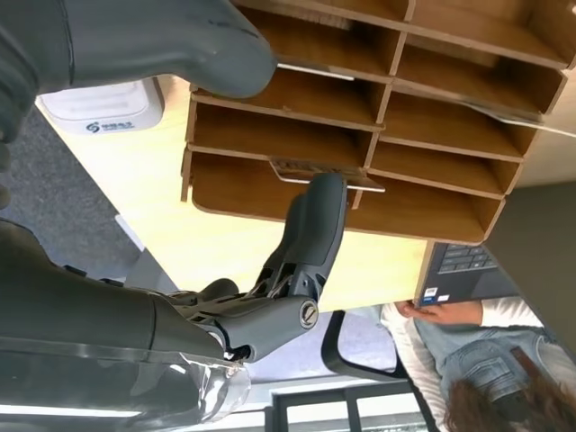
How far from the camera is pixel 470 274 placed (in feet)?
1.827

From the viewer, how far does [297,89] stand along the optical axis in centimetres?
22.2

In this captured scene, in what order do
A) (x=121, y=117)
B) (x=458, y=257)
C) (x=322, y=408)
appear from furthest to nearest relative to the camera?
(x=322, y=408) > (x=458, y=257) > (x=121, y=117)

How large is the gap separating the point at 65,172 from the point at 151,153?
4.053 feet

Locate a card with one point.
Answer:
[328,171]

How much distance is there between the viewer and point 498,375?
0.806m

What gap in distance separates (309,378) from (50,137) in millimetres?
2667

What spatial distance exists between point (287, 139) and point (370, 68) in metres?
0.059

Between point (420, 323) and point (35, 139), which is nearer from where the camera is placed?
point (420, 323)

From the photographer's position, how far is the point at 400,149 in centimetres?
25.2

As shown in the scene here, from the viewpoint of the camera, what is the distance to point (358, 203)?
0.251 metres

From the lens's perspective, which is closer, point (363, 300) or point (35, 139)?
point (363, 300)

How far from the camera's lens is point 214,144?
21.1 cm

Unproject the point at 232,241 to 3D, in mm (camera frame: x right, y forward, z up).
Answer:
(-69, 479, -32)

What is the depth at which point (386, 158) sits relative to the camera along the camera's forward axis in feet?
0.796

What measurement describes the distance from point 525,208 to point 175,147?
1.145 ft

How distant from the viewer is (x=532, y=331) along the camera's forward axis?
0.807m

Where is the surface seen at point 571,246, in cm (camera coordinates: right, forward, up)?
(23.9, 33.0, -2.5)
